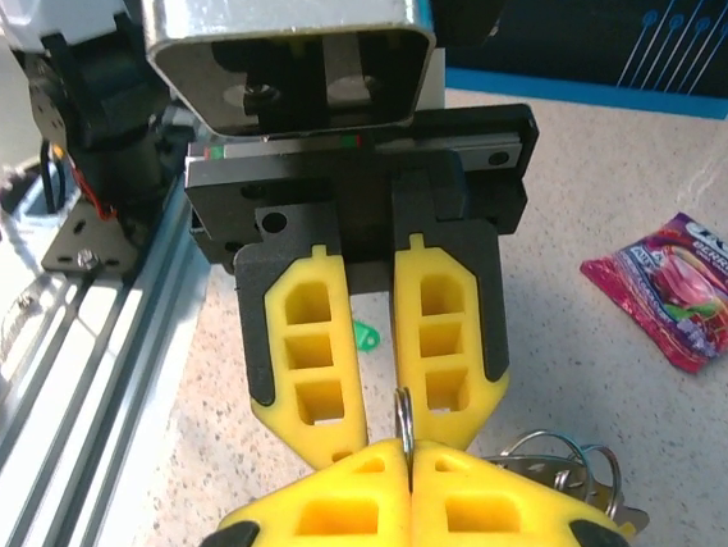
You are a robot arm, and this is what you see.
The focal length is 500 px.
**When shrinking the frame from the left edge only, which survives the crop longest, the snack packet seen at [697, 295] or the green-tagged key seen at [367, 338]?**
The snack packet

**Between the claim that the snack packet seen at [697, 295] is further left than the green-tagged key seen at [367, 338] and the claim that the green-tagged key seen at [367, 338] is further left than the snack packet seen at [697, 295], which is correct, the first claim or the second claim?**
The second claim

